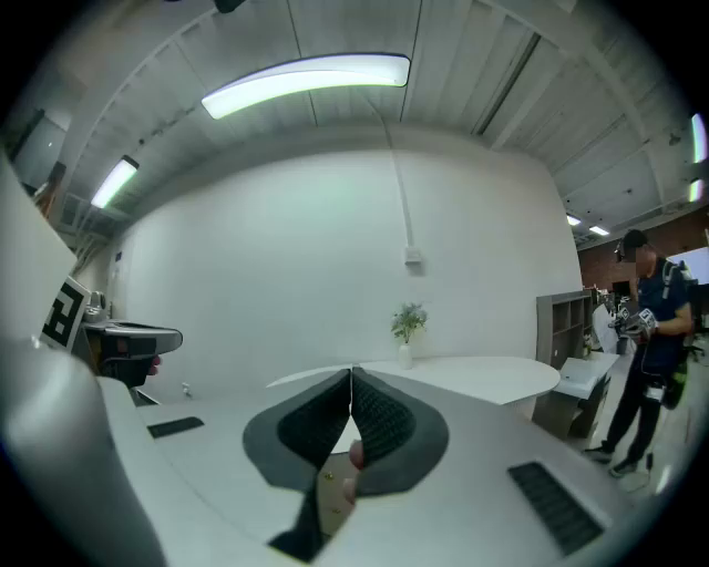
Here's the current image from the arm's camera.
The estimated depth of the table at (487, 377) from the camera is 19 in.
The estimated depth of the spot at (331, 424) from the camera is 3 in.
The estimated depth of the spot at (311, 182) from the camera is 40 in.
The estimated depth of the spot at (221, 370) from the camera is 34 in.
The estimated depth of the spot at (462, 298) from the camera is 34 in.
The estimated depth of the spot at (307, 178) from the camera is 40 in.
